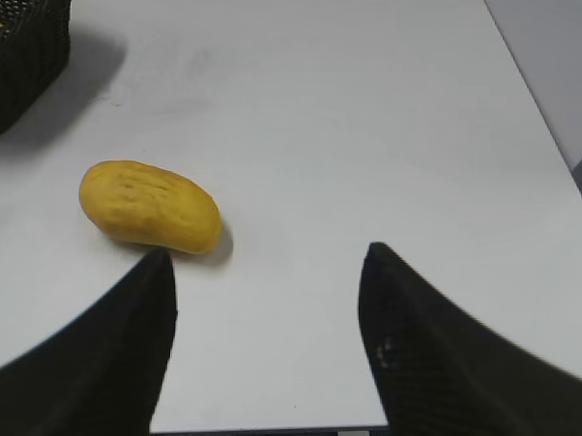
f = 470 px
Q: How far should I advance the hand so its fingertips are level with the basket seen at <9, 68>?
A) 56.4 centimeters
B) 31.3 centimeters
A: B)
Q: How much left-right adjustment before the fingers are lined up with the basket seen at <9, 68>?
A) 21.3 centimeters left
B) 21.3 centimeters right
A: A)
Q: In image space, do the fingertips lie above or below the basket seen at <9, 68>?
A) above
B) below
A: B)
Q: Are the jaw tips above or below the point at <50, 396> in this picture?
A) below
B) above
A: B)
